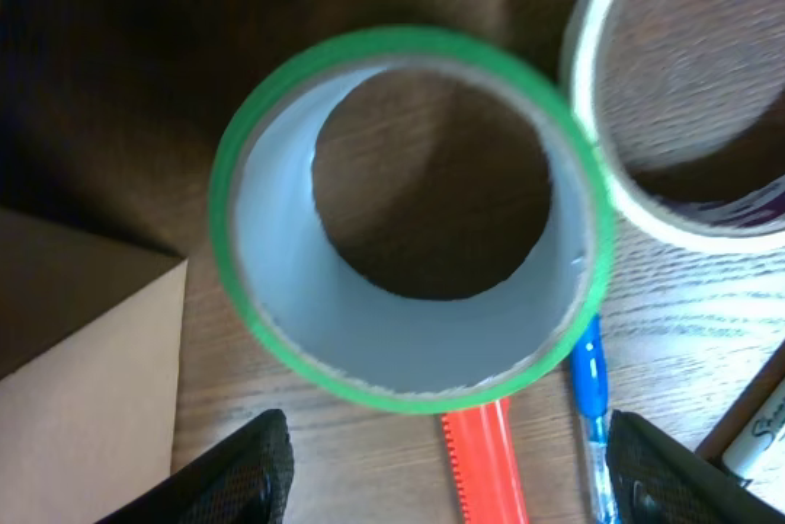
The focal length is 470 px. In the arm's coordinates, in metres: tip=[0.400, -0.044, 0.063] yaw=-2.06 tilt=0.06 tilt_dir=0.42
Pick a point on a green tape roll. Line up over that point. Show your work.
Green tape roll: pixel (409, 355)
Spot straight below the gripper: (462, 283)
Error right in the picture ≈ -0.015 m
Error up in the picture ≈ -0.007 m
Picture right, in the arm's axes = (cos(yaw), sin(yaw)) = (cos(-2.06), sin(-2.06)) = (-0.470, -0.883)
Picture up, in the arm's axes = (-sin(yaw), cos(yaw)) = (0.883, -0.470)
Move = error right · picture right + error up · picture up = -0.015 · (-0.470, -0.883) + (-0.007) · (0.883, -0.470) = (0.001, 0.017) m
New position = tip + move = (0.400, -0.044) + (0.001, 0.017) = (0.401, -0.027) m
Distance to move = √(0.001² + 0.017²) = 0.017 m
Lined up already (within 0.02 m)? 0.017 < 0.02, so yes
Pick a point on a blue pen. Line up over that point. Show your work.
Blue pen: pixel (588, 358)
Spot straight below the gripper: (462, 283)
Error right in the picture ≈ 0.043 m
Error up in the picture ≈ -0.023 m
Picture right, in the arm's axes = (cos(yaw), sin(yaw)) = (cos(-2.06), sin(-2.06)) = (-0.470, -0.883)
Picture up, in the arm's axes = (-sin(yaw), cos(yaw)) = (0.883, -0.470)
Move = error right · picture right + error up · picture up = 0.043 · (-0.470, -0.883) + (-0.023) · (0.883, -0.470) = (-0.041, -0.027) m
New position = tip + move = (0.400, -0.044) + (-0.041, -0.027) = (0.359, -0.071) m
Distance to move = √((-0.041)² + (-0.027)²) = 0.049 m
Lined up already (within 0.02 m)? 0.049 ≥ 0.02, so no
